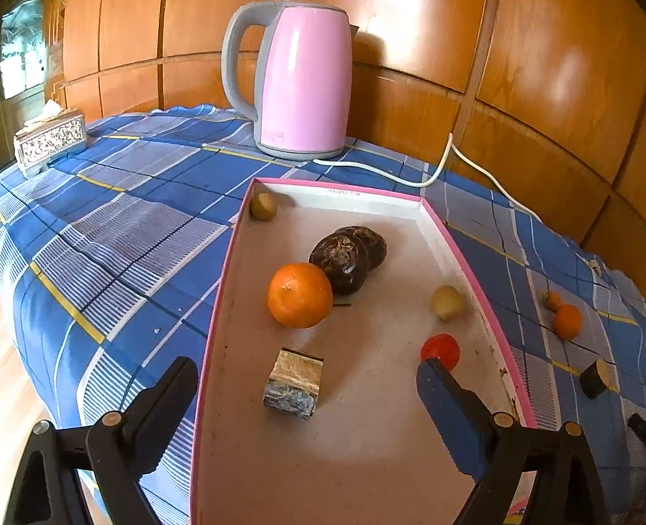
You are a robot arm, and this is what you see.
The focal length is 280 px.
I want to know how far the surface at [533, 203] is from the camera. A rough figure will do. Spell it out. Eighteen inches.
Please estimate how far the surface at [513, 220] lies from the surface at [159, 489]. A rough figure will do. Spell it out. Twenty-two inches.
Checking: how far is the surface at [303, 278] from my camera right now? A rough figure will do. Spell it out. Seven inches.
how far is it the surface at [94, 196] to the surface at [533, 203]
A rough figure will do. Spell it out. Thirty inches.
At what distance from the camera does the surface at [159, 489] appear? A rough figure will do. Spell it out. Four inches.
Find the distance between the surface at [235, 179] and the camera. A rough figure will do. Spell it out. Thirteen inches.
